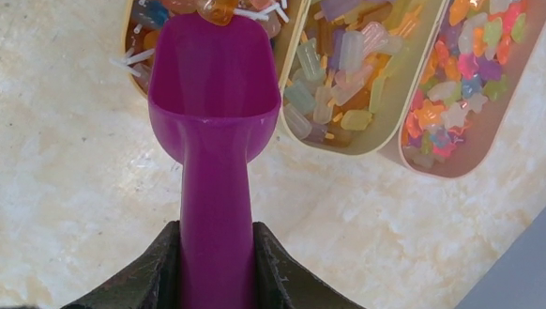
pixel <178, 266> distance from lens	10.7cm
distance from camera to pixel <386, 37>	29.8cm
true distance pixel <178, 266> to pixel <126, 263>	21.9cm
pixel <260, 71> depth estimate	18.3cm
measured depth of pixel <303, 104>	29.6cm
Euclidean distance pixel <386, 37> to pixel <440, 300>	31.1cm
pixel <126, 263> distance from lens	30.0cm
